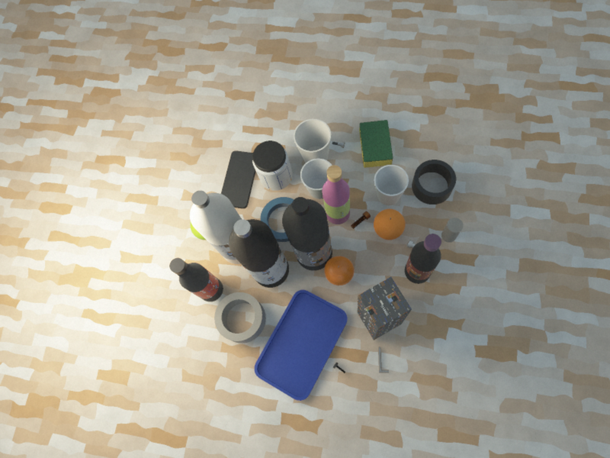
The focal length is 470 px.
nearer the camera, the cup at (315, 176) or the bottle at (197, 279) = bottle
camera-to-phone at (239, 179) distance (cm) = 121
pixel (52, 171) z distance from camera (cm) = 128
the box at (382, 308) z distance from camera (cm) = 87
